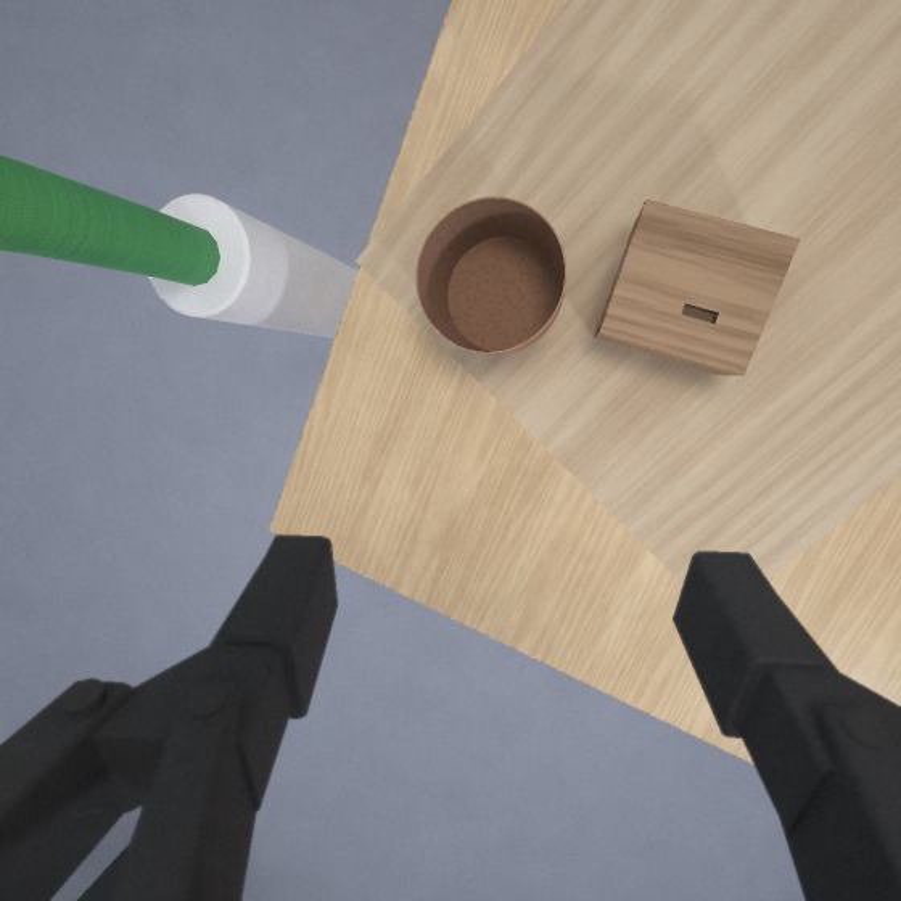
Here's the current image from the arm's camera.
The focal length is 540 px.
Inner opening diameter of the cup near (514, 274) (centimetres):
8
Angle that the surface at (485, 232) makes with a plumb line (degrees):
5
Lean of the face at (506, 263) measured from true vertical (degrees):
90
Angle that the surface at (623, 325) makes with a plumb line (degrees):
90
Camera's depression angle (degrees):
76
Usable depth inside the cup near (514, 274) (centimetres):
7
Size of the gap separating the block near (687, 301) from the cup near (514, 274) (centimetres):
3
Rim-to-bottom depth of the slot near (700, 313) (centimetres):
1
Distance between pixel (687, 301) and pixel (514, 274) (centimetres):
12
